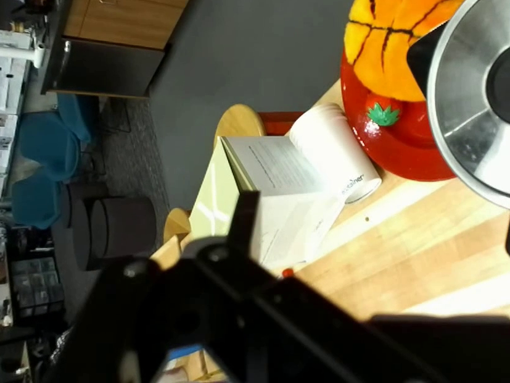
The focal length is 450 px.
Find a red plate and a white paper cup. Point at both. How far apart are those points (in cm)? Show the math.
Red plate: pixel (398, 146), depth ~ 52.8 cm
White paper cup: pixel (320, 133), depth ~ 56.0 cm
Gap across the image ~ 9.0 cm
Depth gap = 56.0 - 52.8 = 3.2 cm
Total distance = sqrt(gap across the image**2 + depth gap**2) = sqrt(9.0**2 + 3.2**2) = 9.6 cm
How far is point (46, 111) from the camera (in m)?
4.921
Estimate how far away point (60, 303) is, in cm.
674.7
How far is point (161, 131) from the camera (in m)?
4.034
